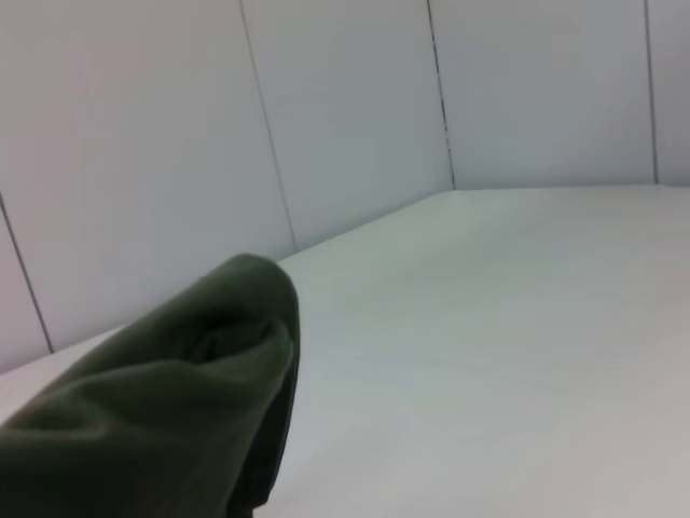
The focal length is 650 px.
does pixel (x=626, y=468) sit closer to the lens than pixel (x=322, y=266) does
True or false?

True

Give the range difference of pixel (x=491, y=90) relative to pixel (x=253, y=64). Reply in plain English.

The range offset of pixel (x=491, y=90) beyond pixel (x=253, y=64) is 17 centimetres.

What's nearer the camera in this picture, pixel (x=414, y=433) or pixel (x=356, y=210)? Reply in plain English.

Pixel (x=414, y=433) and pixel (x=356, y=210) differ in depth, and the closer of them is pixel (x=414, y=433).

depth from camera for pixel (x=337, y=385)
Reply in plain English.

In this image, the depth of pixel (x=337, y=385) is roughly 53 centimetres.

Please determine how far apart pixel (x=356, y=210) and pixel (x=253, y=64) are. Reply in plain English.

The Euclidean distance from pixel (x=356, y=210) to pixel (x=253, y=64) measures 30 centimetres.

